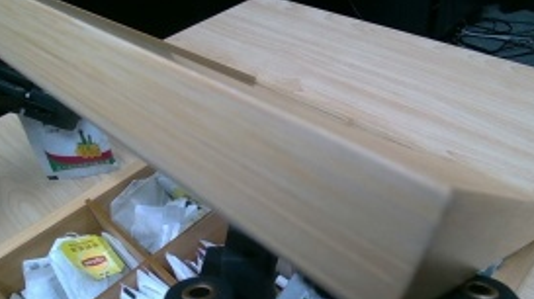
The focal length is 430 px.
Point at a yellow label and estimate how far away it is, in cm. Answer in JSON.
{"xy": [89, 253], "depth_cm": 24.5}
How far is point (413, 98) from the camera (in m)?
0.437
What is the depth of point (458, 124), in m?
0.401
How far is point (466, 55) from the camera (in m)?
0.491
